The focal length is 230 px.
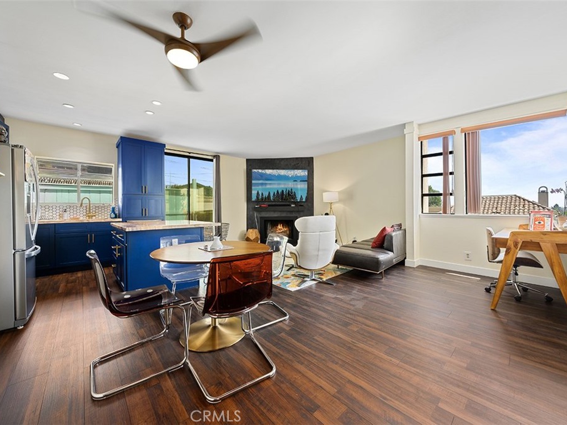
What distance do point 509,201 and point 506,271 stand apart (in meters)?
1.77

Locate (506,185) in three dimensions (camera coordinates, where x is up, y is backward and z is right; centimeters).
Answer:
(41, -359, 343)

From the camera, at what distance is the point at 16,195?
215 cm

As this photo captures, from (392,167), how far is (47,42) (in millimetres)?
5390

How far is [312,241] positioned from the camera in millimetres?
3254

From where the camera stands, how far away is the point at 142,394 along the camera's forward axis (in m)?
1.37

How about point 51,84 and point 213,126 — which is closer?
point 51,84

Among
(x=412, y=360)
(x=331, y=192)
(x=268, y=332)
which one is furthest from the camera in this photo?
(x=331, y=192)

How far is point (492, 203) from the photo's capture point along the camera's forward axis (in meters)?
3.68

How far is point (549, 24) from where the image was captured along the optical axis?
1.93 meters

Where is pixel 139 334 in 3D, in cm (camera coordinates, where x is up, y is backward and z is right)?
(-108, -207, -128)

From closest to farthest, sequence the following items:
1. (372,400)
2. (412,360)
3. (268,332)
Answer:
(372,400) → (412,360) → (268,332)

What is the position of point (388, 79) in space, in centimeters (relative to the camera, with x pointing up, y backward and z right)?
(154, -269, 121)

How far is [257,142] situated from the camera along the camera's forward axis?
5292mm

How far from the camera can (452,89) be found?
9.74 ft

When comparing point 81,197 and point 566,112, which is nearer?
point 566,112

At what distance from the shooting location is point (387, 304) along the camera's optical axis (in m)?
2.64

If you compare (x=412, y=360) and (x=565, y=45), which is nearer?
(x=412, y=360)

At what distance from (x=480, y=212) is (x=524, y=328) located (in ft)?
7.32

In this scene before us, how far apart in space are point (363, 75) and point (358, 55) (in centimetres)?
39

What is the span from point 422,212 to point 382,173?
125 cm

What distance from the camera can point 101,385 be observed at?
144 cm

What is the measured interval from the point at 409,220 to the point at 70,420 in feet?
15.5
